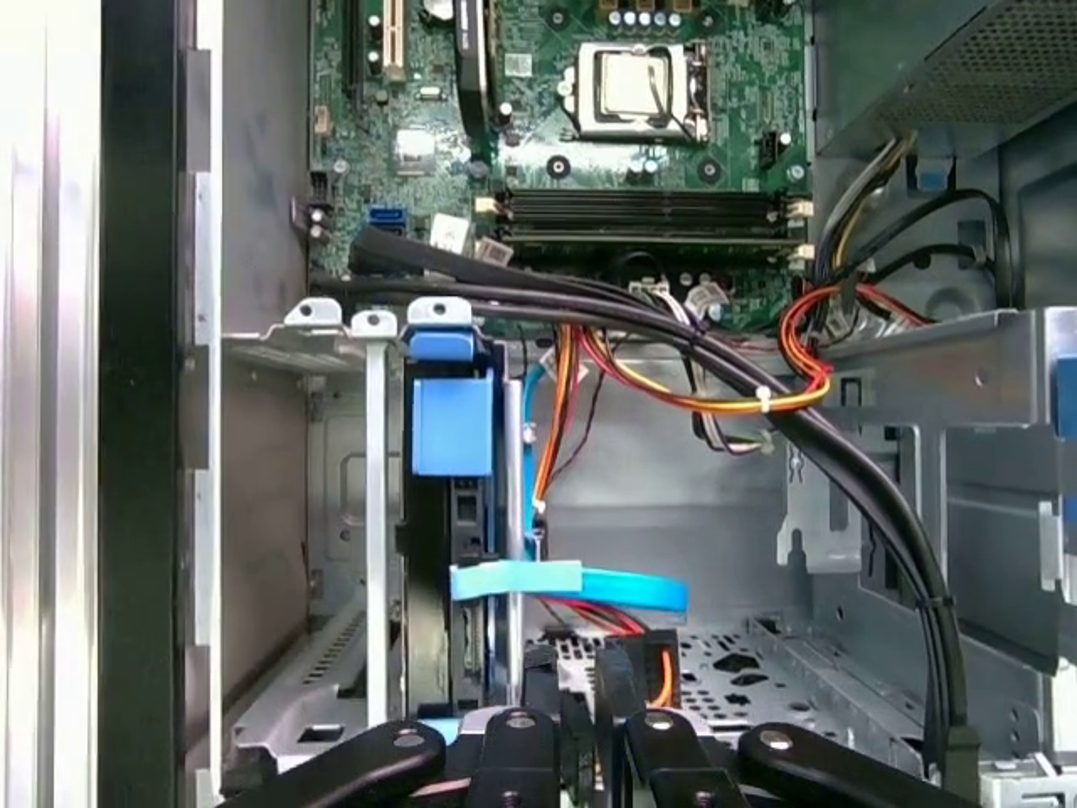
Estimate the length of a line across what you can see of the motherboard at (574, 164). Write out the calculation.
Real size ≈ 24.4 cm
Edges: (312, 164), (806, 164)
Size in pixels = 806 - 312 = 494 px
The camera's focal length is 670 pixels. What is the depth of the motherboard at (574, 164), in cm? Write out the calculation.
Depth = focal length * real size / size in pixels = 670 * 24.4 / 494 = 33.1 cm
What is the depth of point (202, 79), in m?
0.169
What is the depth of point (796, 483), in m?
0.284
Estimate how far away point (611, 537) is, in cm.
33.8
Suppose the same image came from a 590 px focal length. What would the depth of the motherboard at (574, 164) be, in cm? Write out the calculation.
Depth = focal length * real size / size in pixels = 590 * 24.4 / 494 = 29.1 cm
